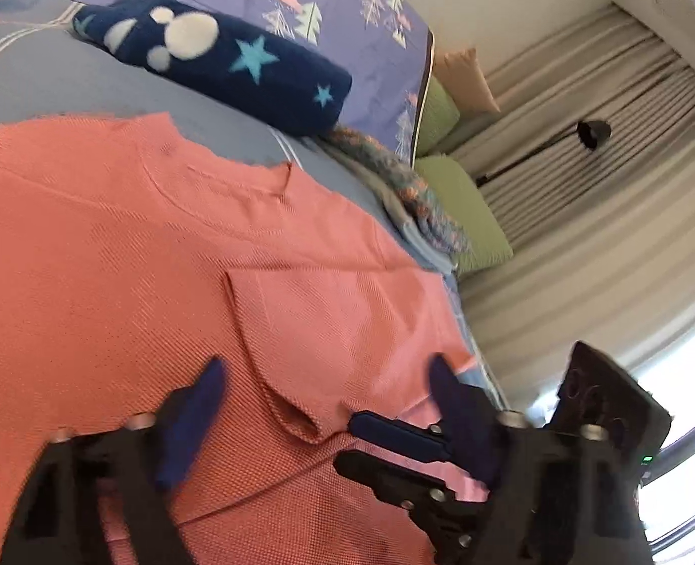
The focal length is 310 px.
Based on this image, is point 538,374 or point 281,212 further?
point 538,374

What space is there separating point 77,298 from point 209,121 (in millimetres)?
189

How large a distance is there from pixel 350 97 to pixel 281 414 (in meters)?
0.831

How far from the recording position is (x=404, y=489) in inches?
4.42

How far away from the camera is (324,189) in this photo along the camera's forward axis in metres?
0.263

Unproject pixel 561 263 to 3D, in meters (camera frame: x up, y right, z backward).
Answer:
(0.079, 0.944, -1.124)

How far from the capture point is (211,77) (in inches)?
9.86

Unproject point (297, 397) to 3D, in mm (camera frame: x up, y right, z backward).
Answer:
(-55, -23, -140)

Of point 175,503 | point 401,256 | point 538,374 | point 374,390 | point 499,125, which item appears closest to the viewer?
point 175,503

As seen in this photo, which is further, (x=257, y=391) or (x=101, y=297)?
(x=257, y=391)

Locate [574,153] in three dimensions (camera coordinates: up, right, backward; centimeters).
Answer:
(57.0, 103.9, -103.3)

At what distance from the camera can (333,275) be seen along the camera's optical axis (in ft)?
0.706

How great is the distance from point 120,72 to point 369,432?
0.315 m

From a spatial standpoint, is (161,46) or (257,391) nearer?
(257,391)

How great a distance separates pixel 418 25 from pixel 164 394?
1.414 meters

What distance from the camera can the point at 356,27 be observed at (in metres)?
0.713

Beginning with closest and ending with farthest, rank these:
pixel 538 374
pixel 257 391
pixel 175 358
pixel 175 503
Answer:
pixel 175 503
pixel 175 358
pixel 257 391
pixel 538 374

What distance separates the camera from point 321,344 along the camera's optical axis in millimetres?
181

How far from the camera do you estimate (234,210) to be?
0.173m

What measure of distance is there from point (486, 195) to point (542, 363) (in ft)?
2.665

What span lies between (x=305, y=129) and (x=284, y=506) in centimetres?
37.6

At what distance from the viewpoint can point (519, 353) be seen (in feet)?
4.007

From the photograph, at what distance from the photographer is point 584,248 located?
1058 millimetres
